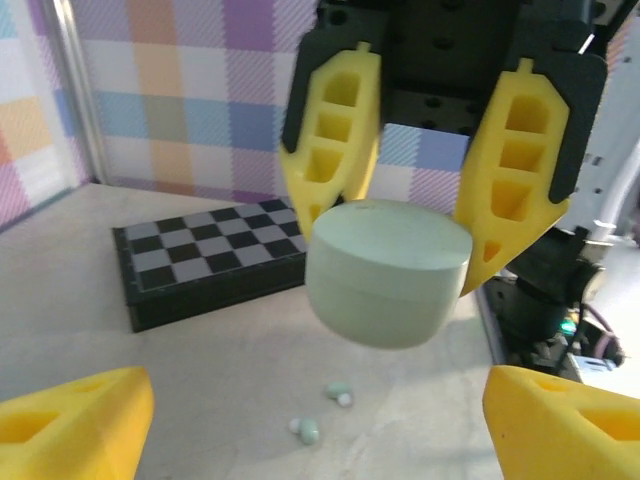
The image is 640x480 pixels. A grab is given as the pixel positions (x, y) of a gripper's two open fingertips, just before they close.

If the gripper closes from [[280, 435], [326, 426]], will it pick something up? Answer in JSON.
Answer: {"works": true}

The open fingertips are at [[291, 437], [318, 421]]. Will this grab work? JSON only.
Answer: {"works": true}

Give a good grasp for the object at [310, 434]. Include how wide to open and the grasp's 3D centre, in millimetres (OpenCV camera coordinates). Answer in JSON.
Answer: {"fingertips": [[292, 440], [320, 422]], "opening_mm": 30, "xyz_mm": [-7, 167, 343]}

